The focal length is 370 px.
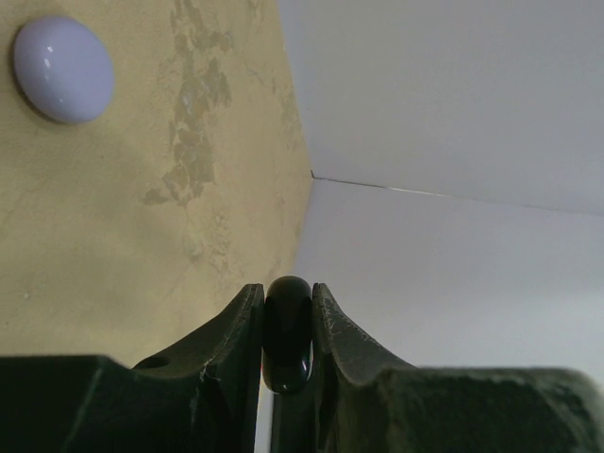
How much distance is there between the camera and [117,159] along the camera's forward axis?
0.795 feet

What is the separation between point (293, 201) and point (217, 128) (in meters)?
0.382

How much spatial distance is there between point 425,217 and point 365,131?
287 millimetres

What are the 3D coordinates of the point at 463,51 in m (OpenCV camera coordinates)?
(0.226, -0.256, 0.522)

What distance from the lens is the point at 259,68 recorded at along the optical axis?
1.508 feet

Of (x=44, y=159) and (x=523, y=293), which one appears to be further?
(x=523, y=293)

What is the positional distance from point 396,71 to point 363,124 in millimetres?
149

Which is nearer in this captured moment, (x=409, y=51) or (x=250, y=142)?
(x=250, y=142)

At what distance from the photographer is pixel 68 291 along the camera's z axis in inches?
8.64

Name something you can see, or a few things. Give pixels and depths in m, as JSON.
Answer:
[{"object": "pale walls", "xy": [453, 113], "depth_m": 0.644}]

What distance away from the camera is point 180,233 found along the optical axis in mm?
337

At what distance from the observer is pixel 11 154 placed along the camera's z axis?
0.173 meters

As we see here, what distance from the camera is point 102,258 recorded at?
24.3 centimetres

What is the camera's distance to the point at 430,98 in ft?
2.036

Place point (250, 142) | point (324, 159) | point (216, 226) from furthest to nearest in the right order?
point (324, 159), point (250, 142), point (216, 226)

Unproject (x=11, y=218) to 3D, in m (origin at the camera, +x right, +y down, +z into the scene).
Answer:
(-0.145, -0.006, 0.178)

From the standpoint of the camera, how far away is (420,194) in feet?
3.030

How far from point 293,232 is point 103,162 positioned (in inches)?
23.09
